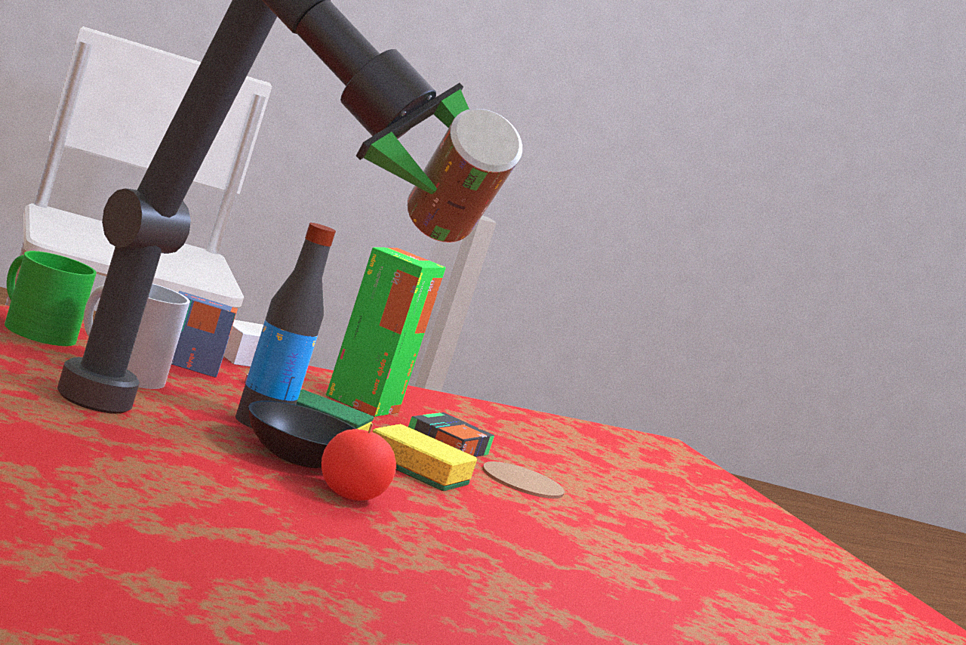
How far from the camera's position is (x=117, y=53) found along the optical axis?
380.2 centimetres

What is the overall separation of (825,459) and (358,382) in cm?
381.2

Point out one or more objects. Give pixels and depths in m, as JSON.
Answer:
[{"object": "box", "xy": [385, 331], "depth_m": 2.185}]

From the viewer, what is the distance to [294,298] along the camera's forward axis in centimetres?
195.0

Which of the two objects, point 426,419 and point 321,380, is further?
point 321,380

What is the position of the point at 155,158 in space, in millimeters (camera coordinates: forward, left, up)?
(1811, 329, 165)

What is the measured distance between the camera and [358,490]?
180.5cm

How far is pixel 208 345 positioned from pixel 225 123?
1.84 metres

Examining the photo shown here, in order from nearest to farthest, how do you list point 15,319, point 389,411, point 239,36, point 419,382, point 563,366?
point 239,36, point 15,319, point 389,411, point 419,382, point 563,366

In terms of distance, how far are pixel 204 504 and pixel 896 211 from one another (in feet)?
14.04

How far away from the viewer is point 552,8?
5197mm

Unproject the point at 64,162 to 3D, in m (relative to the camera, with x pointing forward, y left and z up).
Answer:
(4.971, 1.154, 0.442)

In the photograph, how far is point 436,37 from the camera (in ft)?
16.85

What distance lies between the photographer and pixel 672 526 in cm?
214.6

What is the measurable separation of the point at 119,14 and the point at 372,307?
2965mm

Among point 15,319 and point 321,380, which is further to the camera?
point 321,380

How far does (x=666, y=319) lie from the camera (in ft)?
18.14

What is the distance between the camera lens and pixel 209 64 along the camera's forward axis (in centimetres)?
177.0
